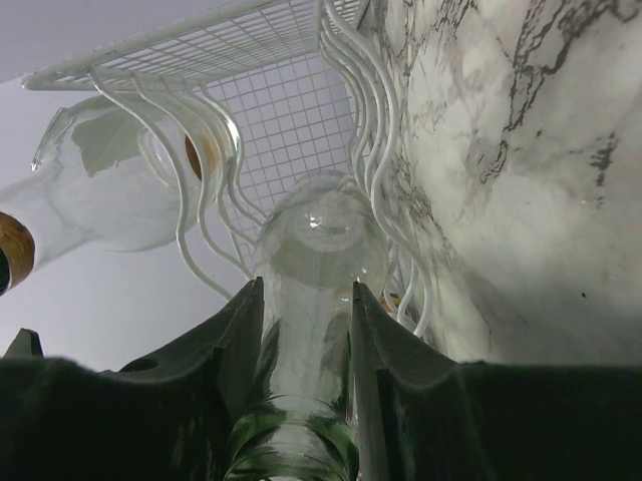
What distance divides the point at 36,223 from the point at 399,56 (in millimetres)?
150

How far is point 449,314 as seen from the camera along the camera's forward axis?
0.18 meters

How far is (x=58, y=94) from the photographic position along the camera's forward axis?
641 millimetres

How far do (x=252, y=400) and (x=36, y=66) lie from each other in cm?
78.1

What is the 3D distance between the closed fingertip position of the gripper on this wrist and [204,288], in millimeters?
484

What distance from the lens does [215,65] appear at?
0.26 m

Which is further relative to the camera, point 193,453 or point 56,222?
point 56,222

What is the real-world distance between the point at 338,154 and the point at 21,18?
489 millimetres

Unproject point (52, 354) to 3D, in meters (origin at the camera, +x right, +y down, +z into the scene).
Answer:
(-0.428, 0.175, 0.612)

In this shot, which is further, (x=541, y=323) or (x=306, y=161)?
(x=306, y=161)

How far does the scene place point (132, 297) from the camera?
1.995 feet

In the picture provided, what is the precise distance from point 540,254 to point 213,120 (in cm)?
24.4

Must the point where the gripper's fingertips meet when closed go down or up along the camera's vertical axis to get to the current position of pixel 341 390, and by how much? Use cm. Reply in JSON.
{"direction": "down", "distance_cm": 2.8}

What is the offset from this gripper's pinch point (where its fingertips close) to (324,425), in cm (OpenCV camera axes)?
(0.6, 3.2, -3.8)

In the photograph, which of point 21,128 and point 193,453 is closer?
point 193,453

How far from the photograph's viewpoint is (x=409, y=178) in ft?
0.67

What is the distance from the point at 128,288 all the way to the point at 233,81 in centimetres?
36.1

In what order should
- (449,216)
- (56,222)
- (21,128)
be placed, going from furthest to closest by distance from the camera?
(21,128), (56,222), (449,216)

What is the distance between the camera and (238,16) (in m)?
0.17

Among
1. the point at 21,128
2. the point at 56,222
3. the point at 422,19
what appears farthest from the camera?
the point at 21,128

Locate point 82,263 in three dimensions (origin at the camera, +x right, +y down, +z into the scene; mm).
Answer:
(-385, 31, 621)

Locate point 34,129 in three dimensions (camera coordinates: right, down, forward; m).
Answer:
(-0.479, -0.188, 0.643)

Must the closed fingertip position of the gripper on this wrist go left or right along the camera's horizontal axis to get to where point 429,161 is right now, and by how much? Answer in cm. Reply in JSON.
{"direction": "right", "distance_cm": 4.6}

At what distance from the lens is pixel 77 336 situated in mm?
608

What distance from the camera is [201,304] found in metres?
0.60

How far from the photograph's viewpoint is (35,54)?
0.62 m

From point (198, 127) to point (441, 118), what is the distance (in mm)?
164
